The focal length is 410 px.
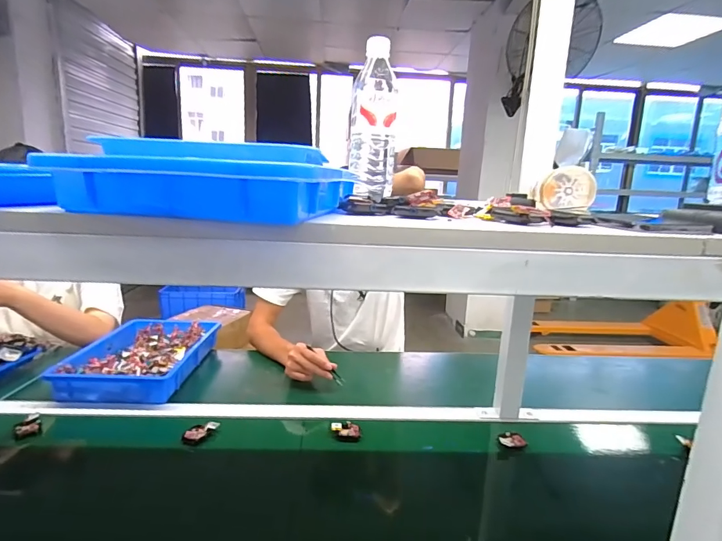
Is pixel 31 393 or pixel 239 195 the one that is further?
pixel 31 393

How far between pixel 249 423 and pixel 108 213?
0.55 metres

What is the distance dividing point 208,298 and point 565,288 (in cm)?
266.0

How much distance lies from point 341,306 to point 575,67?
2107 millimetres

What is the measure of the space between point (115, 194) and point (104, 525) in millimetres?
1401

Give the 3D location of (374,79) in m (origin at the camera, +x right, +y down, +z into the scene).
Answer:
(0.018, -0.254, 0.549)

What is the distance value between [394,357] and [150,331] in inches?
25.72

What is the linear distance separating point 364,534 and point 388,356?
49.6cm

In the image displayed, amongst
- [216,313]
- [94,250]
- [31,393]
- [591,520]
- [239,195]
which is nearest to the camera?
[239,195]

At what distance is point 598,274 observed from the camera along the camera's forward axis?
1.154 ft

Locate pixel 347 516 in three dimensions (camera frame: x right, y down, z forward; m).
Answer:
(-0.038, 0.687, 1.156)

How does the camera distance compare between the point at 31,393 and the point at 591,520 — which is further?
the point at 31,393

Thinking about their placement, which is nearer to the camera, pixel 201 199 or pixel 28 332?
pixel 201 199

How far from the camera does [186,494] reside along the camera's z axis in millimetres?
1289

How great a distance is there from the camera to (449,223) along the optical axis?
1.310 ft

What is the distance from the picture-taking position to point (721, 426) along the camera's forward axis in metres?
0.36

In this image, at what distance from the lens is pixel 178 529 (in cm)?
126.8

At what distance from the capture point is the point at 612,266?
0.35 m

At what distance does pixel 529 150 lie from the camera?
0.73 m

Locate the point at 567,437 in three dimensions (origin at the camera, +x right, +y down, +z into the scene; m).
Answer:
(0.387, 0.313, 0.782)

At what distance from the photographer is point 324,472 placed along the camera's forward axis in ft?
3.85

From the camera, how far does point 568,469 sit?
780 mm

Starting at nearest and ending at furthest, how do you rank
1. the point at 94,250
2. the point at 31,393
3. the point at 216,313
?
1. the point at 94,250
2. the point at 31,393
3. the point at 216,313
